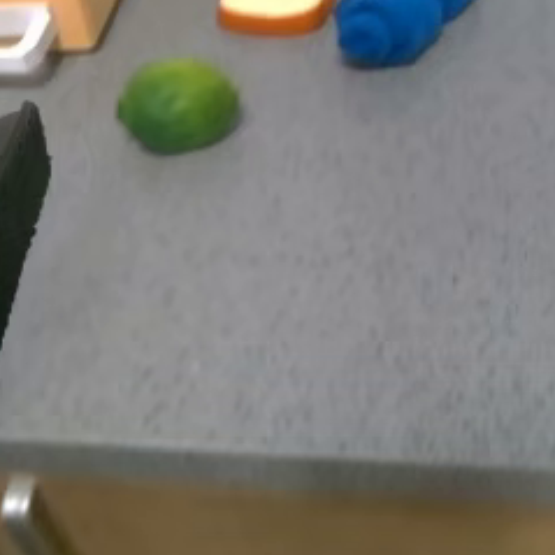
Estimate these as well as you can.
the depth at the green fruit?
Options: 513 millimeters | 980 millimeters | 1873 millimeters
513 millimeters
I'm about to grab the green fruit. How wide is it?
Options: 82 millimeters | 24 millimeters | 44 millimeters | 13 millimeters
82 millimeters
